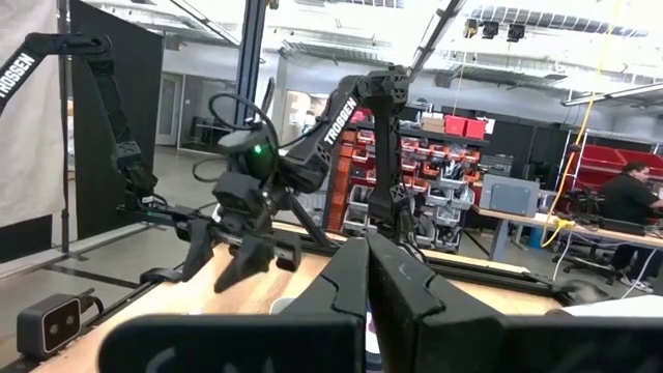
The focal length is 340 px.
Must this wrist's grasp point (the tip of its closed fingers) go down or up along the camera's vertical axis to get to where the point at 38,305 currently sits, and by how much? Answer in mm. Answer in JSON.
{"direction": "down", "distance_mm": 104}

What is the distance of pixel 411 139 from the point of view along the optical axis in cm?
228.9

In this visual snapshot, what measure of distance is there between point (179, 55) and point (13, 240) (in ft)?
10.773

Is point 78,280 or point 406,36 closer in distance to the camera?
point 78,280

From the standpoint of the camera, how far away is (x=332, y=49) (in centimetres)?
448.0

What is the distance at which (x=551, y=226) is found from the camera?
2.100 meters

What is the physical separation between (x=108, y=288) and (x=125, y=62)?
1.630 metres

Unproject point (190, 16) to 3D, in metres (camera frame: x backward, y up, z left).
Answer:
(-4.216, 2.182, 1.824)

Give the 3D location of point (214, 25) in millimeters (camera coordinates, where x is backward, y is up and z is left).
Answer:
(-4268, 2086, 1525)

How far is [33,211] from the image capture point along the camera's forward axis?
2035 mm

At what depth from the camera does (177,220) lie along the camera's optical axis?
18.15 inches

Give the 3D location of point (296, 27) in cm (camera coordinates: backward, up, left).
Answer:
(-430.1, 207.0, 47.6)

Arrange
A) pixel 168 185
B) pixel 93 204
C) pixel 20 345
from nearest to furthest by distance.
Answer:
pixel 20 345
pixel 93 204
pixel 168 185

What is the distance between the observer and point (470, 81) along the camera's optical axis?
175.44 inches

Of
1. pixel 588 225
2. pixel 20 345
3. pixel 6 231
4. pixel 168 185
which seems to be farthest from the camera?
pixel 168 185

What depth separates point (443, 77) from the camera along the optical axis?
176.28 inches

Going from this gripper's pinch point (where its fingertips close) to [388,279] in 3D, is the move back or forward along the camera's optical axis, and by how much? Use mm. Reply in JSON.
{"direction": "back", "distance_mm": 33}

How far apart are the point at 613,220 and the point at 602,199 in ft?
0.904

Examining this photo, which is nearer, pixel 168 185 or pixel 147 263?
pixel 147 263

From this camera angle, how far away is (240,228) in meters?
0.436

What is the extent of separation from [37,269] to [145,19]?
3.693 metres

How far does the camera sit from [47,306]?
34.9 centimetres

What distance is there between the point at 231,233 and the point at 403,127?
197.5cm

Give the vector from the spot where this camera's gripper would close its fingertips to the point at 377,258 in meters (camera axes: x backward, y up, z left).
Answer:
(0.023, 0.000, -0.001)

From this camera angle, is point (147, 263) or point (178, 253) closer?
point (147, 263)

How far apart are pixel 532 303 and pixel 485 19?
148.26 inches

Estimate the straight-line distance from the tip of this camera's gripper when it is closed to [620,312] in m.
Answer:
0.355
